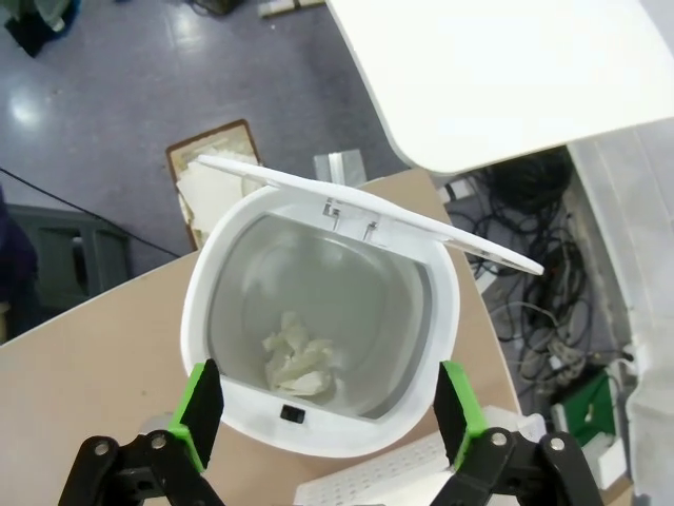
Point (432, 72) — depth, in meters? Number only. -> 0.346
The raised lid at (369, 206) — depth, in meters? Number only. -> 0.169
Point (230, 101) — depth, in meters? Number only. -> 1.209
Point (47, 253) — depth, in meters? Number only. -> 0.709
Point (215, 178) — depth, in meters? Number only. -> 0.996
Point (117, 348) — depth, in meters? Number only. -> 0.293
